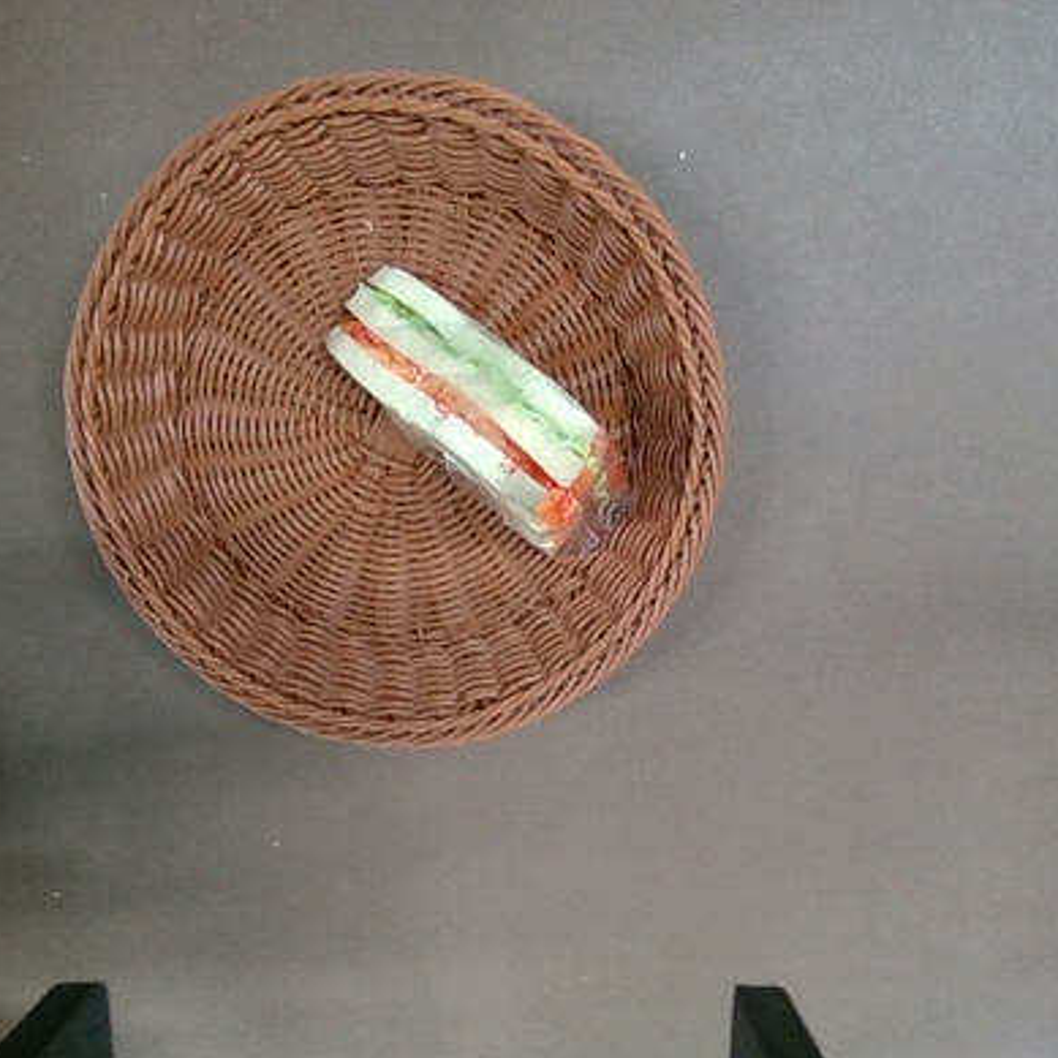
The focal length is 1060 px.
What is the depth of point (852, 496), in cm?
52.4
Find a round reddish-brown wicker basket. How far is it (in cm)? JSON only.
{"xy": [303, 556], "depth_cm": 52.8}
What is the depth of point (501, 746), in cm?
57.2
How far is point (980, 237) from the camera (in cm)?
48.4
